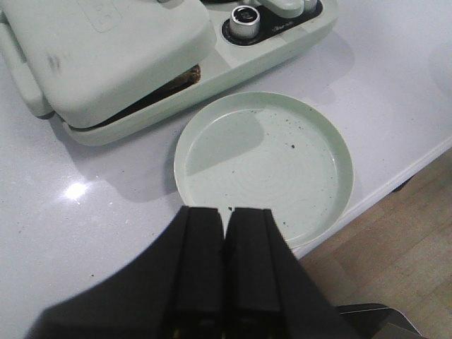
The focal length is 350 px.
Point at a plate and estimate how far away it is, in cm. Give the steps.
Location: (259, 150)
Opposite edges: (181, 135), (350, 192)
Size in the image = √((350 − 181)² + (192 − 135)²) = 178 px
Actual size ≈ 18.4 cm
Depth = focal length × actual size / size in the image = 350 × 18.4 / 178 = 36.2 cm
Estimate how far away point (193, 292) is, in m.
0.075
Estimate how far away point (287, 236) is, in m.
0.334
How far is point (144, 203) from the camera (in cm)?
35.2
